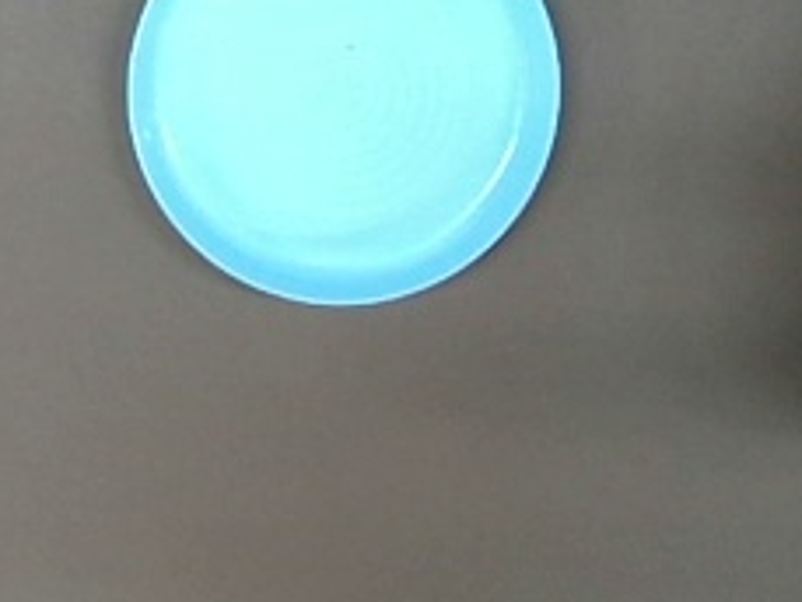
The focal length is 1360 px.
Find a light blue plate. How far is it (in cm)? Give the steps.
Location: (344, 57)
Edges: (131, 89), (558, 89)
Apparent size = 558 - 131 = 427 px
Real size ≈ 18.5 cm
Depth = focal length * real size / apparent size = 1360 * 18.5 / 427 = 58.9 cm
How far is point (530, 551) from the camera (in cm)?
63.8
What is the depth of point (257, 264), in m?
0.609
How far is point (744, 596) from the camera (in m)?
0.636
